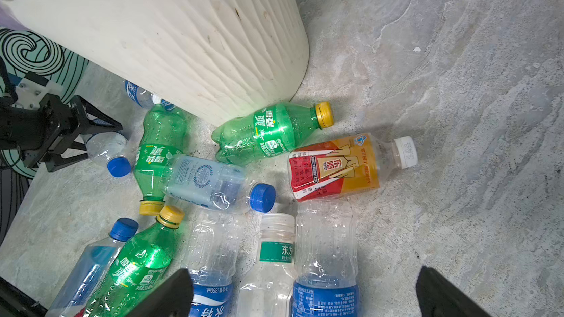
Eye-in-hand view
Which gripper side, left or right, should face away from the yellow-capped green bottle @ 162,144 for a sideways push, as the camera sees it?
right
Would you disagree or agree that, from the camera's view, the yellow-capped green bottle @ 162,144 is not on the gripper's left?
disagree
